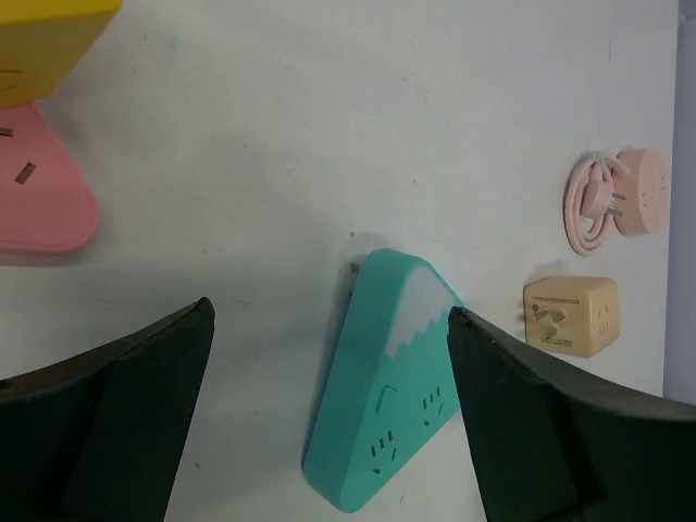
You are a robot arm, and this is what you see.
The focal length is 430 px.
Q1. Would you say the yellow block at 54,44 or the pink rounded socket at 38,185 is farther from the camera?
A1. That's the pink rounded socket.

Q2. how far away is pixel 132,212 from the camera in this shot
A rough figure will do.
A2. 176 millimetres or so.

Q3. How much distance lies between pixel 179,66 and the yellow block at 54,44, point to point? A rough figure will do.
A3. Straight line: 95 millimetres.

